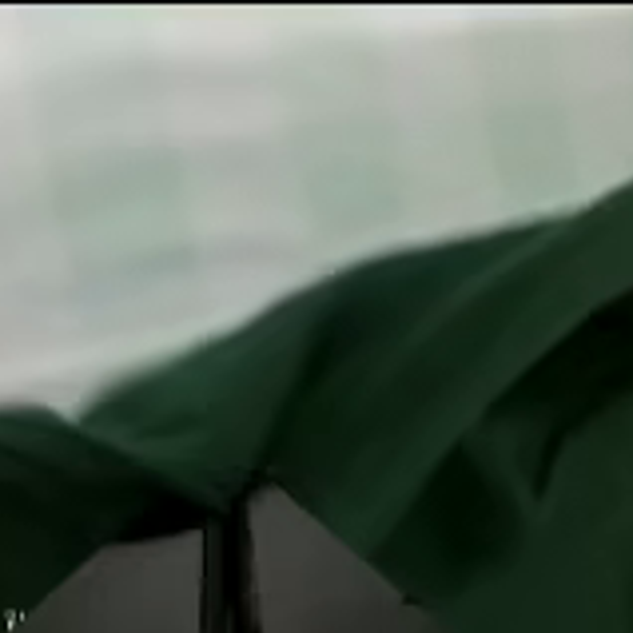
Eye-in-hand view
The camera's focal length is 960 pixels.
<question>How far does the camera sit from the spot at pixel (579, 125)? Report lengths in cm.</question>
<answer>The camera is 36.1 cm from the spot at pixel (579, 125).</answer>
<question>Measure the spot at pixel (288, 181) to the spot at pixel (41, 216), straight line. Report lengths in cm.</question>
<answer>About 7.9 cm, straight-line.</answer>
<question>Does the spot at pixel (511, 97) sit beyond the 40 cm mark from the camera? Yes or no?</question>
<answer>no</answer>
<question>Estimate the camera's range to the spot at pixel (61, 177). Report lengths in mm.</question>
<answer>Roughly 259 mm.</answer>
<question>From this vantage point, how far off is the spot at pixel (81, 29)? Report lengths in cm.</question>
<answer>I'd say 26.5 cm.</answer>
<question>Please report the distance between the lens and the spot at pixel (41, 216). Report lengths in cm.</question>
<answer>Its depth is about 25.6 cm.</answer>
